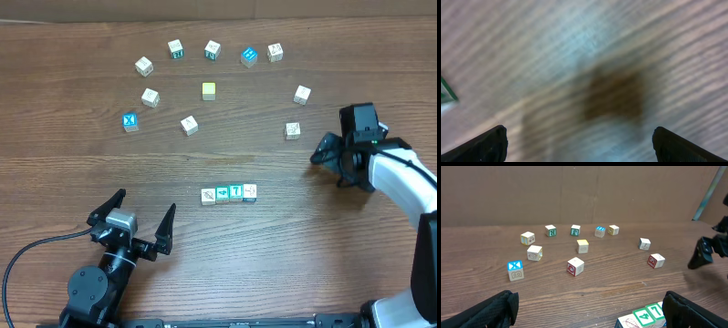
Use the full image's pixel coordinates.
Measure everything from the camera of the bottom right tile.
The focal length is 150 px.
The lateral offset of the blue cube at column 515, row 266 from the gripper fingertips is 15.2 cm to the left.
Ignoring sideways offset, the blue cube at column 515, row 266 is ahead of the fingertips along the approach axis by 19.7 cm.
